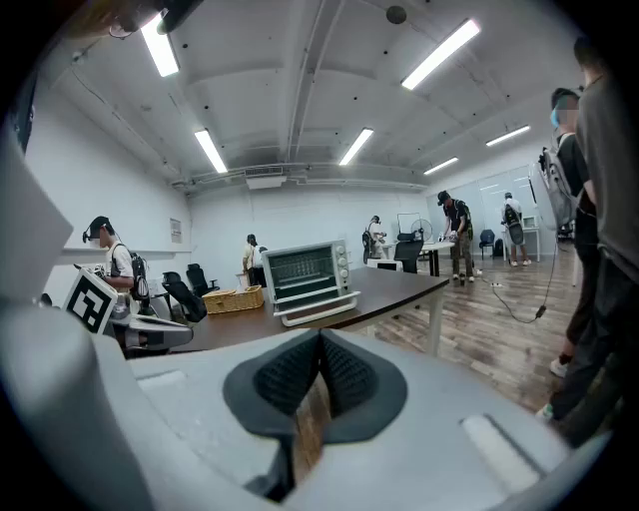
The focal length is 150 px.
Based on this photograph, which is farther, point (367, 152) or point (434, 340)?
point (367, 152)

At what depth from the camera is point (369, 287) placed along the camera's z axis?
2.471 feet

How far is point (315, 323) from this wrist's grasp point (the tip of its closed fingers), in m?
0.415

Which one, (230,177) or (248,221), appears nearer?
(230,177)

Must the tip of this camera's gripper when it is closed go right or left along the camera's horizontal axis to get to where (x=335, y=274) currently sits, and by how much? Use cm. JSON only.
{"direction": "right", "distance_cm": 8.9}

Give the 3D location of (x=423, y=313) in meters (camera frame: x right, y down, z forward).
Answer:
(1.300, 0.731, 1.608)

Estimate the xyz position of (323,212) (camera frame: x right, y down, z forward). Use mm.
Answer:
(114, -1276, 4306)

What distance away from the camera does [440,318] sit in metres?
0.645

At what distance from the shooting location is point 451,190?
3.926m

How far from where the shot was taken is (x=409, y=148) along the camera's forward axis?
139.08 inches

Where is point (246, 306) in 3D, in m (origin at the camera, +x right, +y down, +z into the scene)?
(-0.375, 0.260, 0.700)

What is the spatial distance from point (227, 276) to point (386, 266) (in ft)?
12.519

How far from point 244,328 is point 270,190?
4205mm

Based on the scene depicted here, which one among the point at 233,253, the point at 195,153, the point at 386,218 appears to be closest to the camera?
the point at 195,153

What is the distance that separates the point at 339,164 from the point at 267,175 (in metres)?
1.743

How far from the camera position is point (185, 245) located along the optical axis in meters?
3.124

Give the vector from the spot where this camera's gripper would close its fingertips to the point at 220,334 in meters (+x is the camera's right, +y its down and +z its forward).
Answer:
(-0.357, 0.236, 0.348)

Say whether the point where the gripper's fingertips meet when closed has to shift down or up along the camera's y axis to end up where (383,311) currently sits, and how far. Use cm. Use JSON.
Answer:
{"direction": "down", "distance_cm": 15.0}

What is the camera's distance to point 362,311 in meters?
0.505

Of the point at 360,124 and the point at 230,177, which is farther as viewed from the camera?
the point at 230,177

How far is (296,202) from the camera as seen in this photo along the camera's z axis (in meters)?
4.119

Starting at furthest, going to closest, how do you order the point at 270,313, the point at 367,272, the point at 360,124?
the point at 360,124, the point at 367,272, the point at 270,313

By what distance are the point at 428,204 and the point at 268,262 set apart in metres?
6.578

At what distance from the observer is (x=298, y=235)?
4.123 metres

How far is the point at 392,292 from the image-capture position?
62.0 centimetres

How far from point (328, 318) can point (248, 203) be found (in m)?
4.214

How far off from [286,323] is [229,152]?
12.799ft
